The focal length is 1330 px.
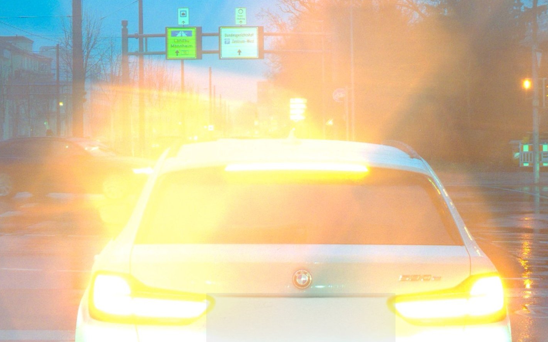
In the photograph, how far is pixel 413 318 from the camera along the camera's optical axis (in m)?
4.93

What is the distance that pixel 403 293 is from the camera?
4.92 metres

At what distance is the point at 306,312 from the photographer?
492 cm

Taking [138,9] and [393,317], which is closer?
[393,317]

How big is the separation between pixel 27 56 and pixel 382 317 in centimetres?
4508

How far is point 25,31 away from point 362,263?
44992 mm

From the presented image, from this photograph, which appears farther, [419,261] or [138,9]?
[138,9]

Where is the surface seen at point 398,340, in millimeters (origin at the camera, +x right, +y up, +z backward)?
(459, -623, -4921)

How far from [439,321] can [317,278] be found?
0.48 m

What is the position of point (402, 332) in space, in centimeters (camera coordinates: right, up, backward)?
(48, -60, -494)

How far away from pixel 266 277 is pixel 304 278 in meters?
0.14

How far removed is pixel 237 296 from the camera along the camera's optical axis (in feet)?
16.1

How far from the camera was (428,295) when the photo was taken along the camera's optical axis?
16.1 feet

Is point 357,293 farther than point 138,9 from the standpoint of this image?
No

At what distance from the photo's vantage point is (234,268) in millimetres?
4911

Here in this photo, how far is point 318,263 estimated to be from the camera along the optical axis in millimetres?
4935

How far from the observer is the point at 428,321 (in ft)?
16.2

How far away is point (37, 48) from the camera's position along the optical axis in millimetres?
48804

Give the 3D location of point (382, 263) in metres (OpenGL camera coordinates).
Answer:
(0.40, -0.34, -4.95)

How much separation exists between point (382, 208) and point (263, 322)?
61 cm

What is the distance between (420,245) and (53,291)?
1.38 metres
